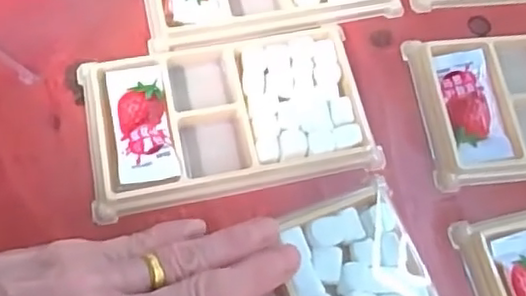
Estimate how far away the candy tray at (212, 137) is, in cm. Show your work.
Endpoints: (89, 147), (363, 105)
Real span ≈ 13.3 cm
Span in pixels = √((363 − 89)² + (147 − 105)²) = 277 px
Focal length ≈ 640 px
Depth = focal length × real span / span in pixels = 640 × 13.3 / 277 = 30.7 cm
